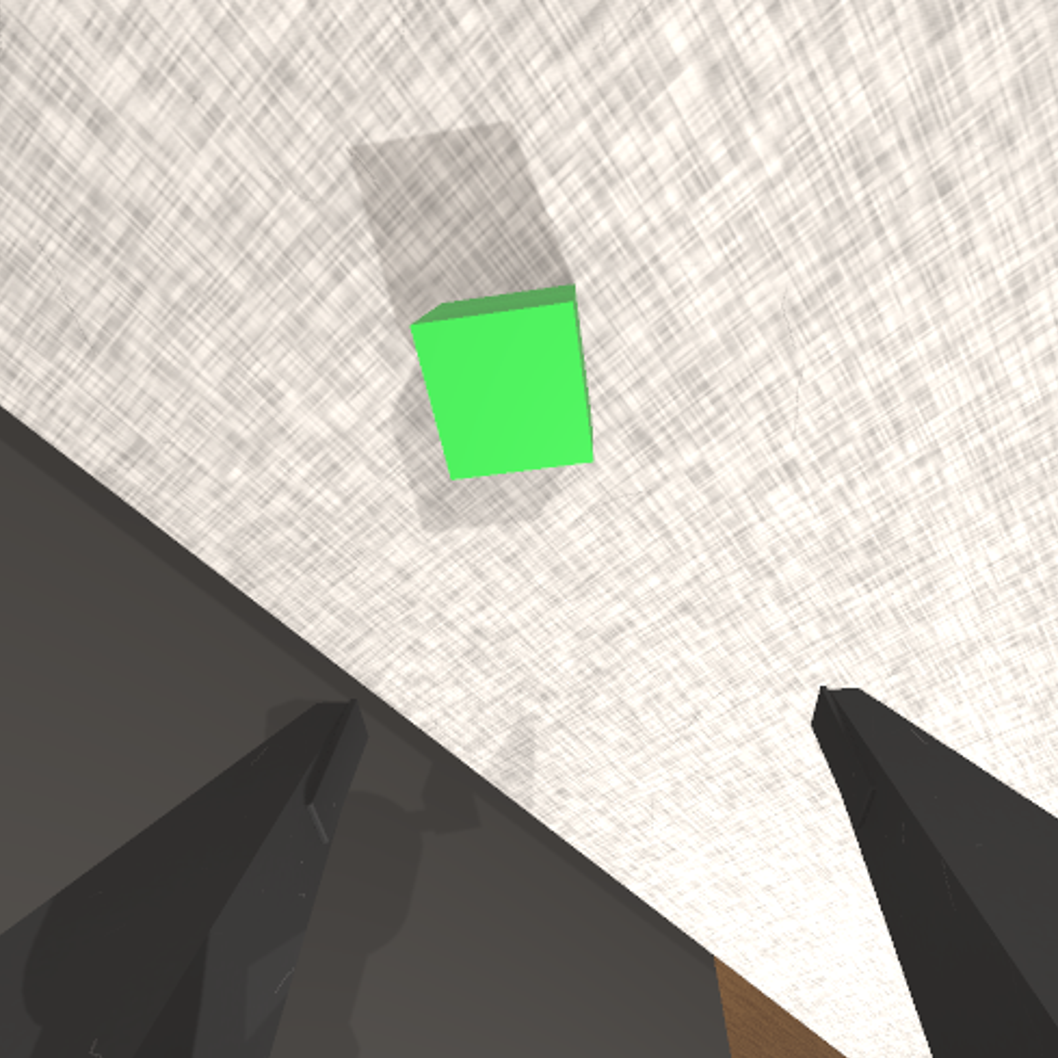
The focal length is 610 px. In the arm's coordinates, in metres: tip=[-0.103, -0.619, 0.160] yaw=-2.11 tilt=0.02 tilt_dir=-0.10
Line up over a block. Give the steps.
Block: pixel (507, 381)
Going straight down, the gripper lands at: (586, 445)
Offset right in the image ≈ -0.020 m
Offset up in the image ≈ 0.031 m
Image right, in the arm's axes = (cos(yaw), sin(yaw)) = (cos(-2.11), sin(-2.11)) = (-0.513, -0.858)
Image up, in the arm's axes = (-sin(yaw), cos(yaw)) = (0.858, -0.513)
Move = offset right * image right + offset up * image up = -0.020 * (-0.513, -0.858) + 0.031 * (0.858, -0.513) = (0.037, 0.001) m
New position = tip + move = (-0.103, -0.619) + (0.037, 0.001) = (-0.066, -0.618) m
Distance to move = sqrt(0.037^2 + 0.001^2) = 0.037 m
Lined up to begin with (within 0.02 m)? 0.037 >= 0.02, so no
